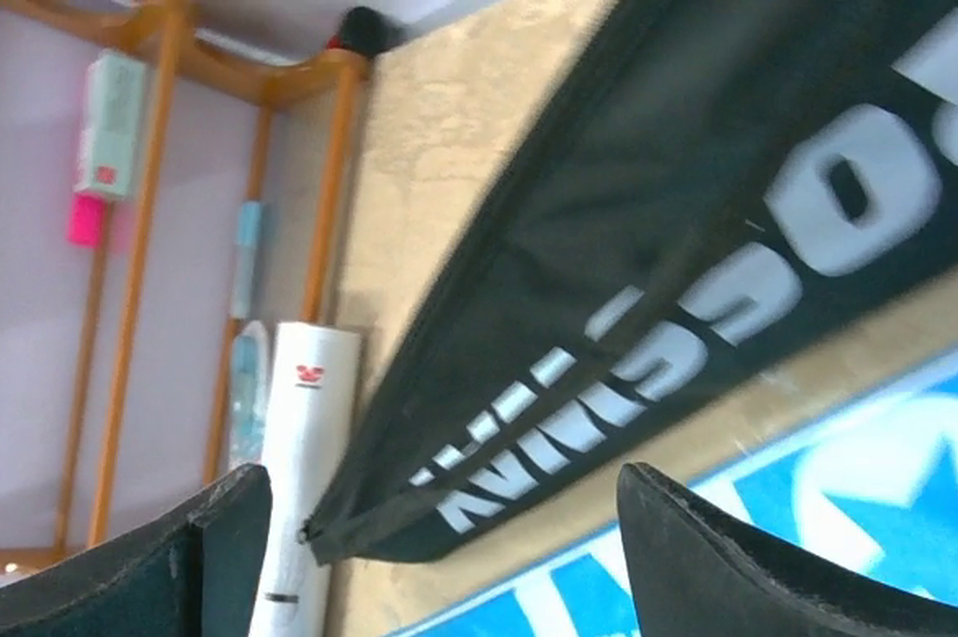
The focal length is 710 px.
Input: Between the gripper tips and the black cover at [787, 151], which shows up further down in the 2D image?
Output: the gripper tips
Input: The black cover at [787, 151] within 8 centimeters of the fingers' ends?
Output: no
